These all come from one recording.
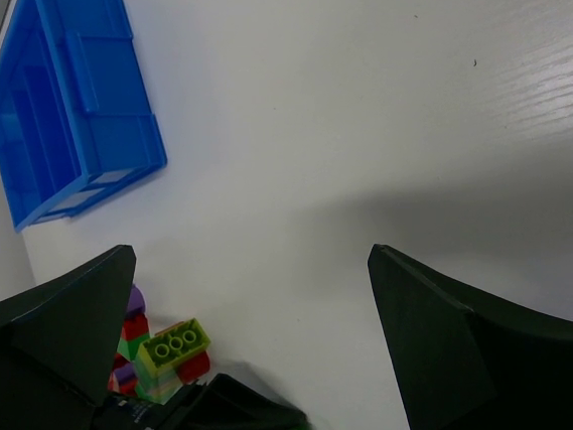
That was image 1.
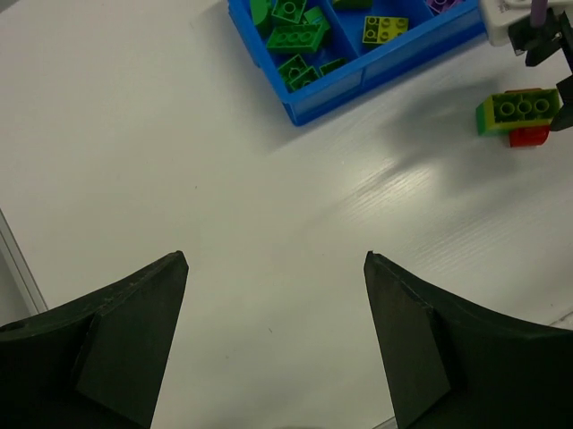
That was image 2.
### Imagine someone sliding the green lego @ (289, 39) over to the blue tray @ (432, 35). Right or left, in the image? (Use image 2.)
Right.

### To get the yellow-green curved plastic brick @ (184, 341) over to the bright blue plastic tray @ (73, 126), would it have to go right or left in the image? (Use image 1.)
Left.

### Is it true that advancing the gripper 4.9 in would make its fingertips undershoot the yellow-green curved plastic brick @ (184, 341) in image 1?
No.

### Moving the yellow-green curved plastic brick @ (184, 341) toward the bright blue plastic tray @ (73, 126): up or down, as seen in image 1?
Up.

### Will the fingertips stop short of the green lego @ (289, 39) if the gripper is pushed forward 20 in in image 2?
No.

